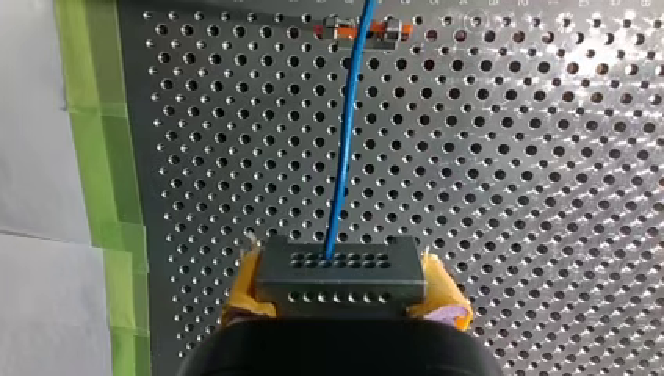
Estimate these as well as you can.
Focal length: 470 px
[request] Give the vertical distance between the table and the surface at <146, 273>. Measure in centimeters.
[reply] It's 0.0 cm up.
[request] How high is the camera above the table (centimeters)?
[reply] It's 36.3 cm up.
